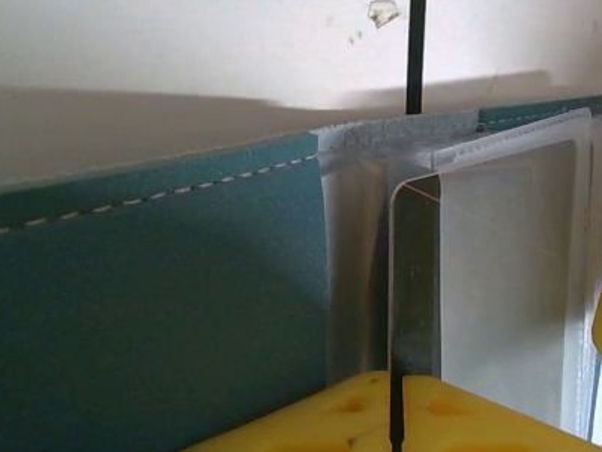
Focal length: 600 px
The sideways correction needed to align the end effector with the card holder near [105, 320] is 3.0 cm left.
